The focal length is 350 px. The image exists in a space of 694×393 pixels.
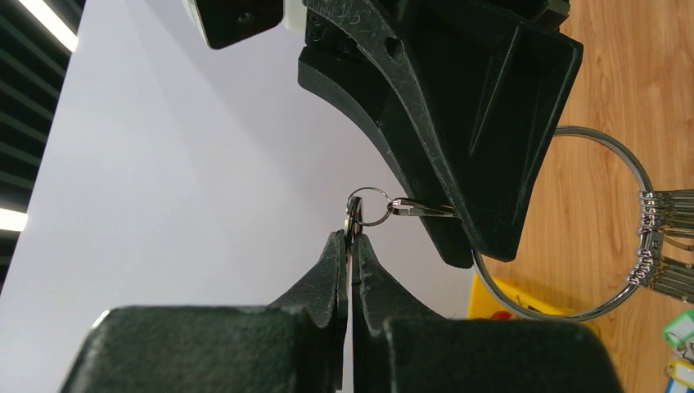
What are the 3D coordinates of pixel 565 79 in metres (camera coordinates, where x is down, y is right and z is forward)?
(-0.043, 0.075, 0.124)

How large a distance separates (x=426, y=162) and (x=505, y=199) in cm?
3.9

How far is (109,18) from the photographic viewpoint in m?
0.804

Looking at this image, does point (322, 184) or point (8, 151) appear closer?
point (322, 184)

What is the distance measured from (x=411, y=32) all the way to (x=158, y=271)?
29.62 inches

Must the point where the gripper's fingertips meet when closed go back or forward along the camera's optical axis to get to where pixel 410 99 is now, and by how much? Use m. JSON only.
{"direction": "back", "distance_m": 0.025}

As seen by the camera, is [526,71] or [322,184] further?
[322,184]

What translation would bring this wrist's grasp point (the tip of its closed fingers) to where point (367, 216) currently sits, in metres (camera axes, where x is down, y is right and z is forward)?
(0.020, 0.032, 0.642)

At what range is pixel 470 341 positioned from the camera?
0.032 meters

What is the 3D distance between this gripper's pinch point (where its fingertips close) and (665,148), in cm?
44.9

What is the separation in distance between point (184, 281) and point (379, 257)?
0.407 meters

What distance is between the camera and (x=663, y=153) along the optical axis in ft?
1.327

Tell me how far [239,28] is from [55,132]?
0.815 m

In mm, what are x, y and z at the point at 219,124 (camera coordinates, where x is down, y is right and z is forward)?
(-169, -299, 788)

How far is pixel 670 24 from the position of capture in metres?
0.417

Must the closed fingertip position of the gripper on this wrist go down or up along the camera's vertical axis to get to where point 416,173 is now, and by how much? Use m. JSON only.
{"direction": "up", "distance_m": 0.028}

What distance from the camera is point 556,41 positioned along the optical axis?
0.121 metres

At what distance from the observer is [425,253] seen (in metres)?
0.793

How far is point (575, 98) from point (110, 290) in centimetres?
91.2

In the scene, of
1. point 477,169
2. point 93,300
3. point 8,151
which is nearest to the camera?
point 477,169

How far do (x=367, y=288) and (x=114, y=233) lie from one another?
2.622 feet

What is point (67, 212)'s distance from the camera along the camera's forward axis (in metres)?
0.712

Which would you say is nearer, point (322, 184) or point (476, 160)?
point (476, 160)

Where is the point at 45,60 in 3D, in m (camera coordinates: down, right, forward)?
(-0.917, -2.022, 2.297)

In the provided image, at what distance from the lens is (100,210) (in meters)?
0.721

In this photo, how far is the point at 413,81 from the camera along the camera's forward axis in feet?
0.393

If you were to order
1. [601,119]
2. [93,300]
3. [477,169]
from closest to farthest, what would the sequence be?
[477,169]
[601,119]
[93,300]
